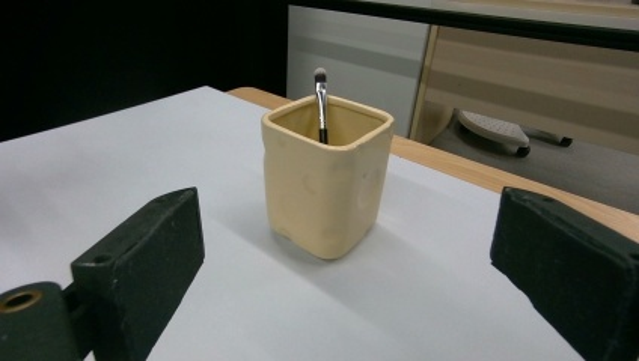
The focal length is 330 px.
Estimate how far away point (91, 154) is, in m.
0.40
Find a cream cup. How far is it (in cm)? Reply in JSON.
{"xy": [327, 181], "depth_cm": 21.9}
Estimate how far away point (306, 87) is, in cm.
179.1
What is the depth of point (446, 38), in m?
1.27
